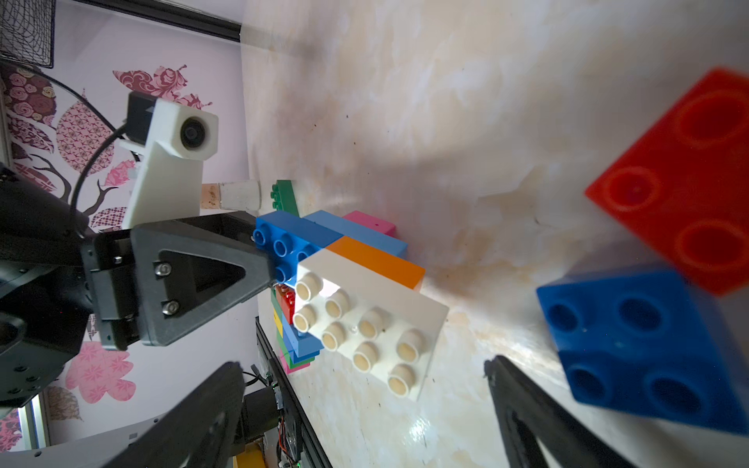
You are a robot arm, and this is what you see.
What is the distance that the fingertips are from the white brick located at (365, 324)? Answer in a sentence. The distance from the fingertips to the white brick located at (365, 324) is 1.7 cm.
